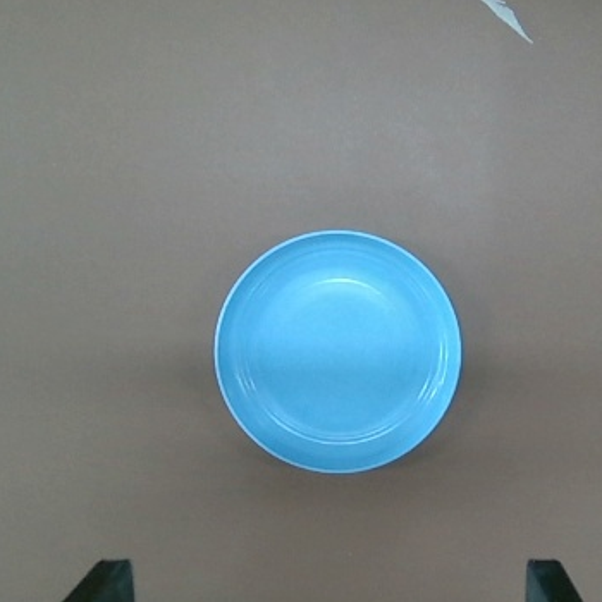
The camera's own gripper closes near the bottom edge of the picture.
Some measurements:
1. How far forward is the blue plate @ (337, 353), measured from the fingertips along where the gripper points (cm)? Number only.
38.7
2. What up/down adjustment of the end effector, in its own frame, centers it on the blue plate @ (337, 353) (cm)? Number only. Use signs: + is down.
-0.3
